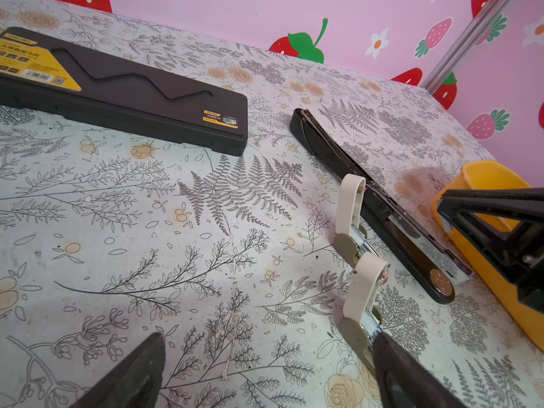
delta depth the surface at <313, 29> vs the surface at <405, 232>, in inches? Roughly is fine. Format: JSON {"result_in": 10}
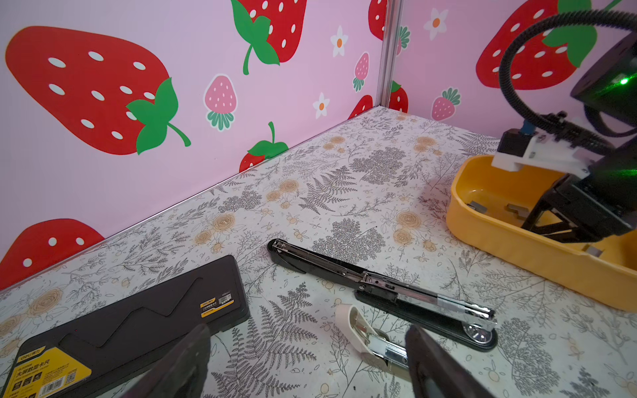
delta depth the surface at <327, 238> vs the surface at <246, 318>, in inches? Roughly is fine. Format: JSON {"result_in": 3}
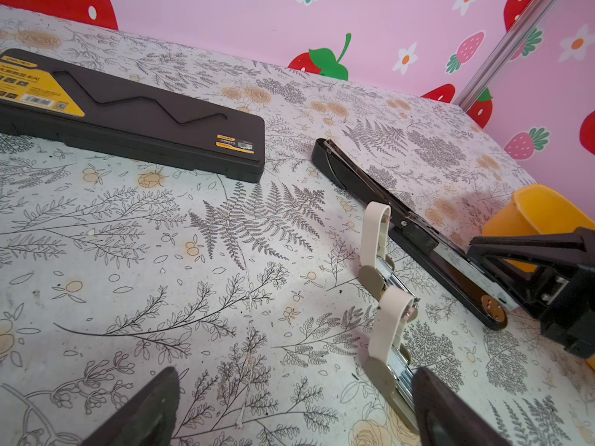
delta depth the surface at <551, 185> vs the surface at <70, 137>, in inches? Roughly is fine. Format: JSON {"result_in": 15}
